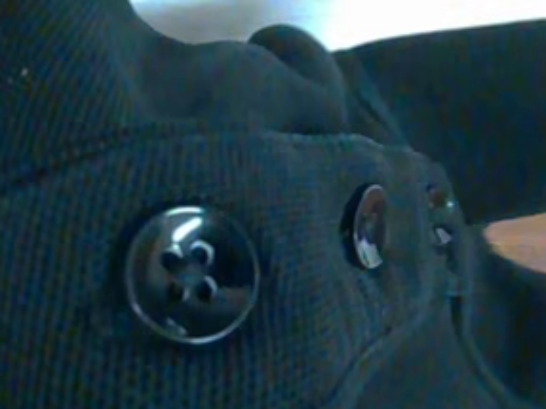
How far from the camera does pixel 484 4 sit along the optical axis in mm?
259

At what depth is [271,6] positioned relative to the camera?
0.256 m

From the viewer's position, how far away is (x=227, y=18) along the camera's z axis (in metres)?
0.261

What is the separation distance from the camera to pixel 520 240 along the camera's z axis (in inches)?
15.93
